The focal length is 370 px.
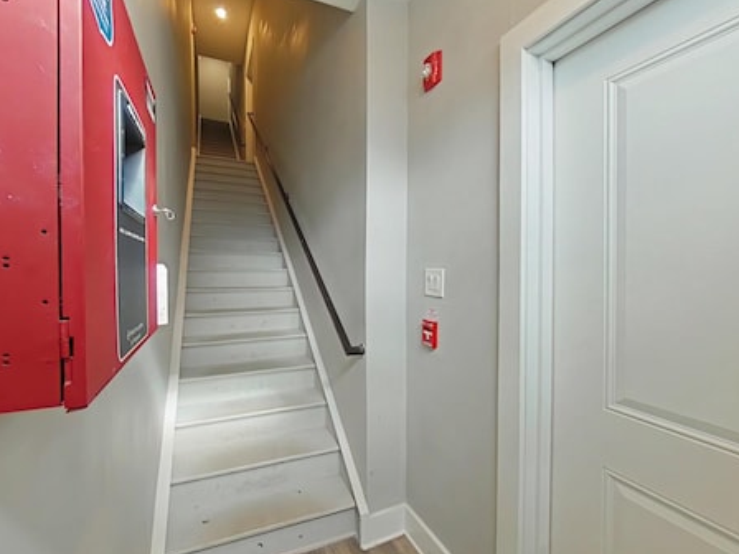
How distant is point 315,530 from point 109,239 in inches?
67.8

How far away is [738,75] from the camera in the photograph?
2.73 feet

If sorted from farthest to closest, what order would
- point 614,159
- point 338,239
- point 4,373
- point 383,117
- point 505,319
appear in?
point 338,239 → point 383,117 → point 505,319 → point 614,159 → point 4,373

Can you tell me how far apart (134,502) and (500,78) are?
1.77m

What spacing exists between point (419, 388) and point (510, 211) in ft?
2.95

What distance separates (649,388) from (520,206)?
1.87 feet

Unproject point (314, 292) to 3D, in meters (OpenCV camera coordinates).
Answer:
(-0.40, 0.10, 2.54)

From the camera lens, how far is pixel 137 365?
1082 millimetres

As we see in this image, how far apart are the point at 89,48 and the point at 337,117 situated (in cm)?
185

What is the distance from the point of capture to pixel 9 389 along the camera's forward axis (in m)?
0.32

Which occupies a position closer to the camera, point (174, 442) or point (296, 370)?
point (174, 442)

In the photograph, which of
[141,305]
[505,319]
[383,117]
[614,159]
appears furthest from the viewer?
[383,117]

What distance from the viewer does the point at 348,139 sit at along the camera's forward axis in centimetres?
192

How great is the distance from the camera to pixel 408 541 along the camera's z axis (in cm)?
177

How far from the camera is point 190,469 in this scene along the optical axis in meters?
1.67

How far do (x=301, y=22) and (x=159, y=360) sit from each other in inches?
100

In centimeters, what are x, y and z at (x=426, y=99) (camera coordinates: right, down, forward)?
(23, -77, 163)

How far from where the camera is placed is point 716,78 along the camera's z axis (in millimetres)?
859

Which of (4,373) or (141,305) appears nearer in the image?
(4,373)

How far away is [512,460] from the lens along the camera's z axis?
1244 mm

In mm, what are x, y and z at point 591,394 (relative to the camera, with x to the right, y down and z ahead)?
(606, 326, 1115)

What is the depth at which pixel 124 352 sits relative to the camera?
499mm

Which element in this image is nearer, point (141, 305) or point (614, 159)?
point (141, 305)
